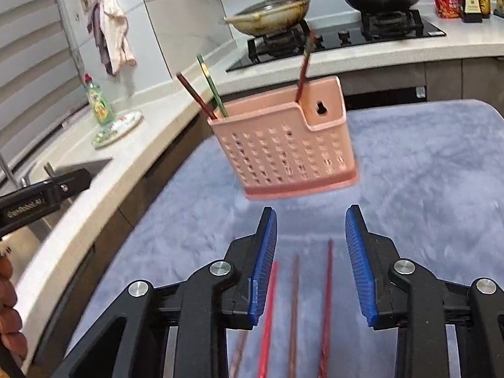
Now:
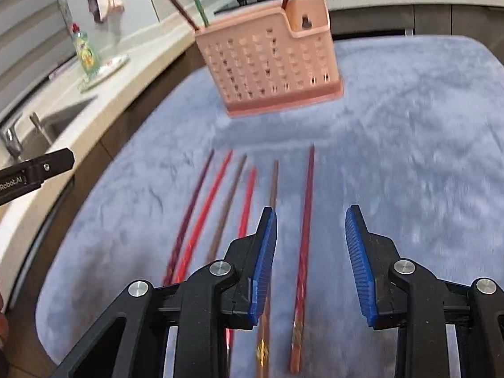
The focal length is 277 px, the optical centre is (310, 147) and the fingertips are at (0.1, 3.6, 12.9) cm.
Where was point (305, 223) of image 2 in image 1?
[325, 318]
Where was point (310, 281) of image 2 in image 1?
[330, 371]
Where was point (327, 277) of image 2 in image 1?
[346, 366]
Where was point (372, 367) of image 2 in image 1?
out of view
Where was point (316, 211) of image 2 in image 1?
[335, 307]
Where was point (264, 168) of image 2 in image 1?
[285, 261]
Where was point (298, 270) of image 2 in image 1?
[319, 360]
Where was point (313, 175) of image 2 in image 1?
[333, 271]
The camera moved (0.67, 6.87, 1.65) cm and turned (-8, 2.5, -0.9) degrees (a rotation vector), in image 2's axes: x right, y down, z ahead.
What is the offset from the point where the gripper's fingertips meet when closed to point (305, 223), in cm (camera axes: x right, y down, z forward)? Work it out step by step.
Same point in image 1: (325, 318)
Lens distortion: too large to triangulate
Depth ≈ 24.8 cm
Right of the camera ≈ -0.5 cm
Down from the camera ≈ 7.0 cm
Offset = (right, down, depth) - fingertips = (-0.5, 7.0, 24.8) - (0.1, 3.6, 12.9) = (-0.6, 3.4, 11.9) cm
Between the fingers? no
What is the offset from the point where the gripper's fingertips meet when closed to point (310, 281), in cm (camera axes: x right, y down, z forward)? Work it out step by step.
Same point in image 1: (330, 371)
Lens distortion: too large to triangulate
Depth ≈ 20.3 cm
Right of the camera ≈ 0.0 cm
Down from the camera ≈ 10.7 cm
Offset = (right, down, depth) - fingertips = (0.0, 10.7, 20.3) - (0.1, 3.6, 12.9) = (-0.1, 7.1, 7.4) cm
Between the fingers? no
